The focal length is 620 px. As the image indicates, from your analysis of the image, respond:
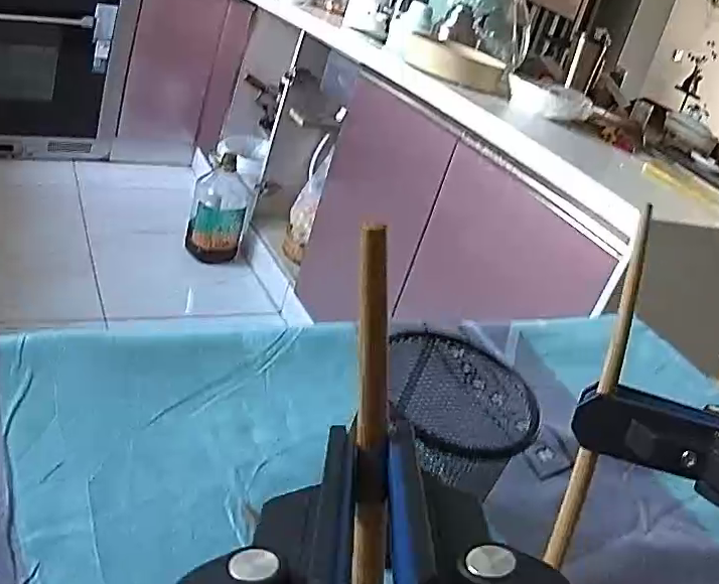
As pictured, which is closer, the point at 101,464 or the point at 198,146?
the point at 101,464

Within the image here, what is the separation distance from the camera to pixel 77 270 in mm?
1630

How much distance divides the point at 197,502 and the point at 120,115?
221.6 centimetres

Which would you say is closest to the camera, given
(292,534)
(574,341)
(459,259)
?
(292,534)

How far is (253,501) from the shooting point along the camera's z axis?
30.3 cm

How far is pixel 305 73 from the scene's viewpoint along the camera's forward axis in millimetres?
1687

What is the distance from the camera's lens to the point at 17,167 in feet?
6.61

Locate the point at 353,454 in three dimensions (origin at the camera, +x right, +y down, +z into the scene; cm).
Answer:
(-0.1, 3.2, 12.1)

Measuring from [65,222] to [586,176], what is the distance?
159.9 cm

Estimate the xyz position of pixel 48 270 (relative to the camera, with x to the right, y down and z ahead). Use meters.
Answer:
(-0.870, -0.059, 1.584)

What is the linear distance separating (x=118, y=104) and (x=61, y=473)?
219.1cm

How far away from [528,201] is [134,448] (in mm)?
780

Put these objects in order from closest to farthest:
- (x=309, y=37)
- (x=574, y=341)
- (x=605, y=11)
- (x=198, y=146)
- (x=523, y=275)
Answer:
(x=574, y=341)
(x=523, y=275)
(x=309, y=37)
(x=198, y=146)
(x=605, y=11)

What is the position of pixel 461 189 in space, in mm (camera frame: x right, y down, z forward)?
(181, -181, 1080)

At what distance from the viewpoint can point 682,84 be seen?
4248 mm

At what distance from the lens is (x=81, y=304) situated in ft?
4.97

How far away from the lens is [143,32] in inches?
79.95

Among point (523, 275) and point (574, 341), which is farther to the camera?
point (523, 275)

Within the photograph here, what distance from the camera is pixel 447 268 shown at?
3.676 ft

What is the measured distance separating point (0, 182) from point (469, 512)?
7.351 ft

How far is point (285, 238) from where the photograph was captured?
72.95 inches

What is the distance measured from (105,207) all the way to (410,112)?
1.24 metres
